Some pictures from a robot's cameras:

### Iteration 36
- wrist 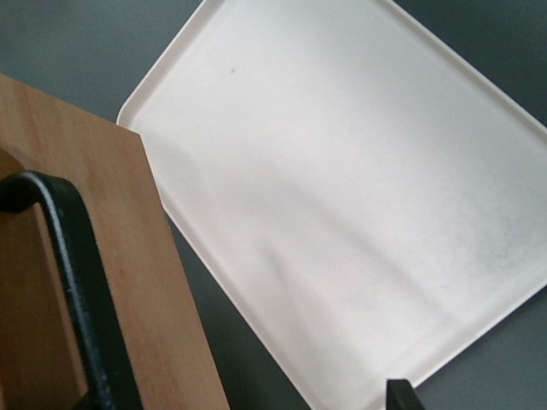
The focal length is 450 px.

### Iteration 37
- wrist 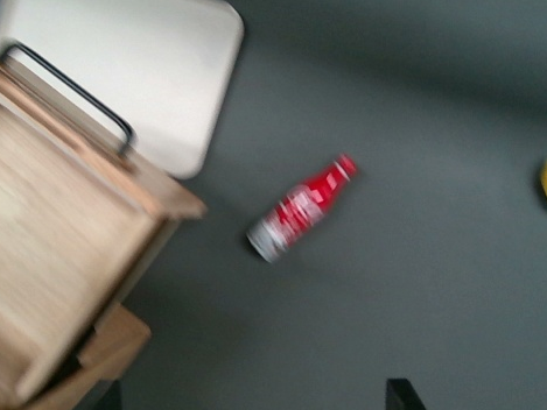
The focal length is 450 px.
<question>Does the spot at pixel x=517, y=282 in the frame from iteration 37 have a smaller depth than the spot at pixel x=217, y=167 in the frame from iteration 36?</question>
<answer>nope</answer>
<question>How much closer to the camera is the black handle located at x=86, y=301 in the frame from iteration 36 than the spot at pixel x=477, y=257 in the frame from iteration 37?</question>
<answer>532 millimeters</answer>
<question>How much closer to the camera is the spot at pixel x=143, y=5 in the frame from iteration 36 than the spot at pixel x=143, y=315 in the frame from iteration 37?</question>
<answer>249 millimeters</answer>
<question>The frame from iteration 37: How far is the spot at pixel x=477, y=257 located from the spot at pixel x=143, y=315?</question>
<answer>533 millimeters</answer>
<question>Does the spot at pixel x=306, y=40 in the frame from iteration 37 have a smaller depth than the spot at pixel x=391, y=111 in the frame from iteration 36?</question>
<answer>nope</answer>
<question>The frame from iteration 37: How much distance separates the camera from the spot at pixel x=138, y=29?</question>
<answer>706 millimeters</answer>
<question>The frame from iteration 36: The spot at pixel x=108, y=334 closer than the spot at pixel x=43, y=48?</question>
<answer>yep</answer>
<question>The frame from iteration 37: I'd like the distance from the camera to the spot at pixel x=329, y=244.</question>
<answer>688 millimeters</answer>
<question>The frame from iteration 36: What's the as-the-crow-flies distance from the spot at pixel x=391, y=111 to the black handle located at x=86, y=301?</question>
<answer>294 millimeters</answer>
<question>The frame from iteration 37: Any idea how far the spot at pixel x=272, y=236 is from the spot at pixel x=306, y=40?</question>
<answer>295 millimeters</answer>
